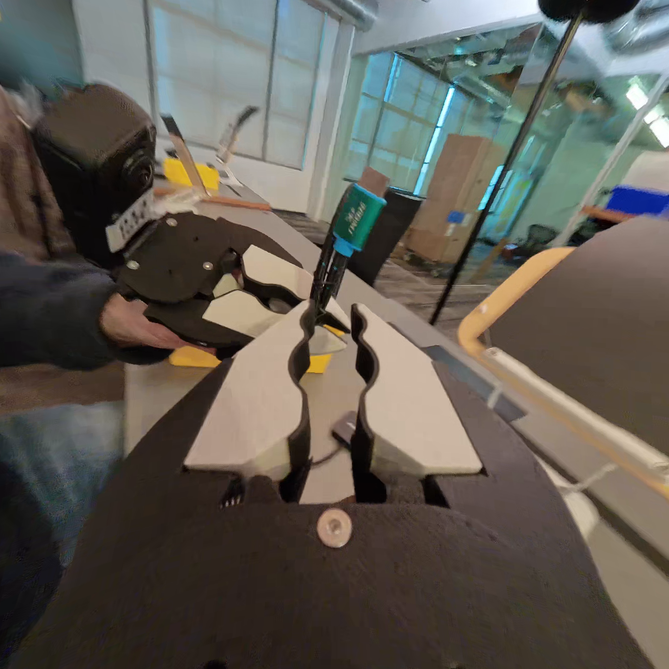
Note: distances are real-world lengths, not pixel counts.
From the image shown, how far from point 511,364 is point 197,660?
1.398 ft

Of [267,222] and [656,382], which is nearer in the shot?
[656,382]

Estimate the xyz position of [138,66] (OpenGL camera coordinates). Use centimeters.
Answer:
(-246.3, 335.0, -351.0)

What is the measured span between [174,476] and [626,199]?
1891 millimetres

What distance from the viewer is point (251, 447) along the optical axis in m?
0.067

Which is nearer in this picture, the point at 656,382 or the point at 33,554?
the point at 33,554

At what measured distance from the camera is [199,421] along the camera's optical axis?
0.073m

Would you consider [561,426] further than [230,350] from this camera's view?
Yes

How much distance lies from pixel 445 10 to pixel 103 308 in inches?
179.62

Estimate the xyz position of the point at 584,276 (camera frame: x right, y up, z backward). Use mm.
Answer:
(364, 85, -417)

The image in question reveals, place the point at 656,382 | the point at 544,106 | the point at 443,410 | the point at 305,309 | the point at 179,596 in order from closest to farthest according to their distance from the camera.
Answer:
1. the point at 179,596
2. the point at 443,410
3. the point at 305,309
4. the point at 656,382
5. the point at 544,106

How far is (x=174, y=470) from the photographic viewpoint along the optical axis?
62 millimetres

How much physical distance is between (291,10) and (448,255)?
4011 mm

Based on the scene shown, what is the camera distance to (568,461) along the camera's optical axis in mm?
513

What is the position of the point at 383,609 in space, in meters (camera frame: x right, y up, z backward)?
(0.007, -0.040, -0.041)

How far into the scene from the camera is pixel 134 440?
1.164ft

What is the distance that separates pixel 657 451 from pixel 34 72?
400.0 centimetres

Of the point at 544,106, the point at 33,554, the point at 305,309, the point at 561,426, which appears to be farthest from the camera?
the point at 544,106

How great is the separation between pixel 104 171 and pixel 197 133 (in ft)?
17.460

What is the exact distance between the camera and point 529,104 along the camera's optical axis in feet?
9.631

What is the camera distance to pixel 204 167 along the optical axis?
1719mm

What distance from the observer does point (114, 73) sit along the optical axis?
11.325 feet

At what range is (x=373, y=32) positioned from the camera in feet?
12.489
